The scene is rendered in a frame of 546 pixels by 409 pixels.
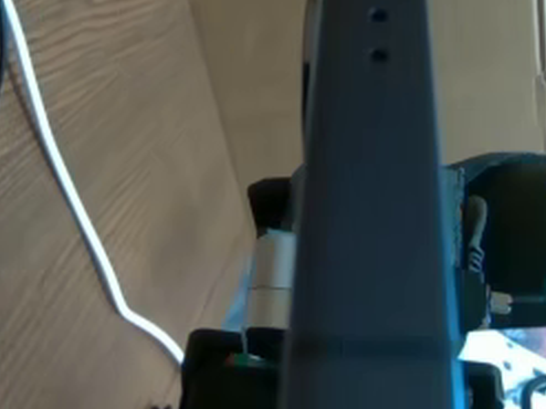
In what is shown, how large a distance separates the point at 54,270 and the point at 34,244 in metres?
0.031

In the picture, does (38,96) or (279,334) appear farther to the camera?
(38,96)

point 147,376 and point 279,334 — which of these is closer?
point 279,334

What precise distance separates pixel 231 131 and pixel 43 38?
428 millimetres

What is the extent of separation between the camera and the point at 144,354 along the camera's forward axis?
2.300 ft

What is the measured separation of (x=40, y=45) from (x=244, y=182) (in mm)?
477

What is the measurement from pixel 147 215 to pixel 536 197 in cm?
52.4

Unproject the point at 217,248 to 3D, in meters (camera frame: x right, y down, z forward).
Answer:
(-0.068, 0.056, 0.915)

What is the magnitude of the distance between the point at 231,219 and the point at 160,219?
8.79 inches

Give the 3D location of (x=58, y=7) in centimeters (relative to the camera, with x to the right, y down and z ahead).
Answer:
(-18.0, -16.6, 62.3)

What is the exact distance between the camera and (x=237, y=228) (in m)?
0.998

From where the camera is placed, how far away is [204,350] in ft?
0.744

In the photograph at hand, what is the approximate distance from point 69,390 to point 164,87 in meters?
0.371

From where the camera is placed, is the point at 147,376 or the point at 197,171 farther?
the point at 197,171

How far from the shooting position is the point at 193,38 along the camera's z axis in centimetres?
92.2

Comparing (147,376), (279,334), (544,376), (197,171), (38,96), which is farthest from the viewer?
(197,171)

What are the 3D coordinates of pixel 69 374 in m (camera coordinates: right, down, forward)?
(-0.158, 0.134, 0.576)

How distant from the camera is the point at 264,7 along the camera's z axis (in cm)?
91.2

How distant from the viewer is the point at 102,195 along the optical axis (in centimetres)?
65.6

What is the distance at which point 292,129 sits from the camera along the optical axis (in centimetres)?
98.0

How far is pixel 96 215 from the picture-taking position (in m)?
0.644

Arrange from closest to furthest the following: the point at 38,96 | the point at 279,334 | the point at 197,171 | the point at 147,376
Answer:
the point at 279,334, the point at 38,96, the point at 147,376, the point at 197,171

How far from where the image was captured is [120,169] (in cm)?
69.3
